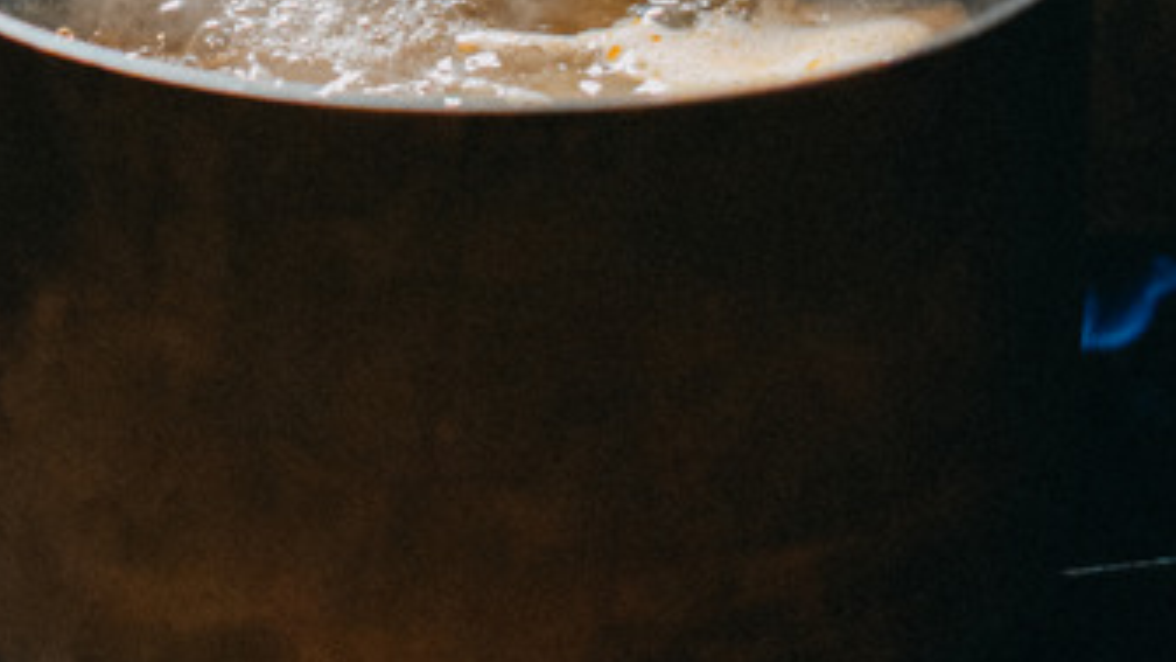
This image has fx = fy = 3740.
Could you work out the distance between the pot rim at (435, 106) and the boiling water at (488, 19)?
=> 0.127 m
